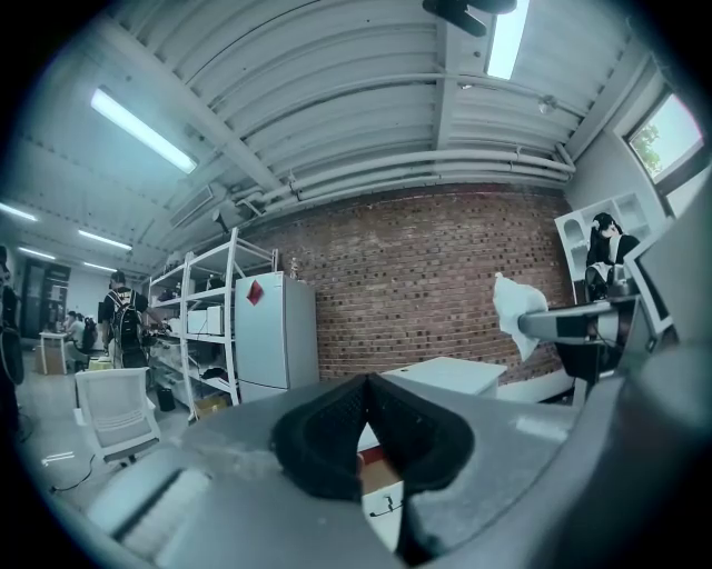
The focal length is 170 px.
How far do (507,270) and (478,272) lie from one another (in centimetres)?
30.9

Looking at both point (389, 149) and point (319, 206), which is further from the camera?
point (319, 206)

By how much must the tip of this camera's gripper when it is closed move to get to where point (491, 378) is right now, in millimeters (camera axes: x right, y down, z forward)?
(697, 441, 592)

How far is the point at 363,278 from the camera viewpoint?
155.9 centimetres

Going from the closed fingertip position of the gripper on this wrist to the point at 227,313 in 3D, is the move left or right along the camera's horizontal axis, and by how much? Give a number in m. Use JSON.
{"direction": "left", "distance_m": 1.050}

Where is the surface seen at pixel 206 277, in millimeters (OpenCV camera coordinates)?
(-2151, -132, 1873)

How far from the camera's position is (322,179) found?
1.400m

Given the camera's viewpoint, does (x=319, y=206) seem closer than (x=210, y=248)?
Yes

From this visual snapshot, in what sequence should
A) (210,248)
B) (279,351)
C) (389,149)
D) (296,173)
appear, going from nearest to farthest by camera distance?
1. (279,351)
2. (389,149)
3. (296,173)
4. (210,248)

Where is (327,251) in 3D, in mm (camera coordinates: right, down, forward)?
(-331, -359, 1683)

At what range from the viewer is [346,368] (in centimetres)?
147.1

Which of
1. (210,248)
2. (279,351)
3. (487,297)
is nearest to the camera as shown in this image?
(279,351)

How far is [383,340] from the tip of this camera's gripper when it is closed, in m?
1.408

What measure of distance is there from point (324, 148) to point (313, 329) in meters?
1.798

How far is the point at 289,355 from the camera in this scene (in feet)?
3.521

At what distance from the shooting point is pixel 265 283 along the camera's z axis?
3.653 feet

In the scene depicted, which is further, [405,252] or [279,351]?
[405,252]

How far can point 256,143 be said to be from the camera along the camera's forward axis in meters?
1.194

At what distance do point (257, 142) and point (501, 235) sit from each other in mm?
2535

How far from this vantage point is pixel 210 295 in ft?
3.939

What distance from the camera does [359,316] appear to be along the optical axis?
151.7cm

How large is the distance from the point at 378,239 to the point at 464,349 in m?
1.269

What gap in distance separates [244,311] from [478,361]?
1.969 metres

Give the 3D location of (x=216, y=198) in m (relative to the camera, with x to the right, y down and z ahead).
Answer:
(-1.693, -1.045, 1.489)

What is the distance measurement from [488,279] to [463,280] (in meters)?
0.251

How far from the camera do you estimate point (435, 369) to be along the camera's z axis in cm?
102.4

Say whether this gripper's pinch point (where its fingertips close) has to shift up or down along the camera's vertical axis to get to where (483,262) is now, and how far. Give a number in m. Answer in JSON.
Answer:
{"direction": "up", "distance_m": 0.272}
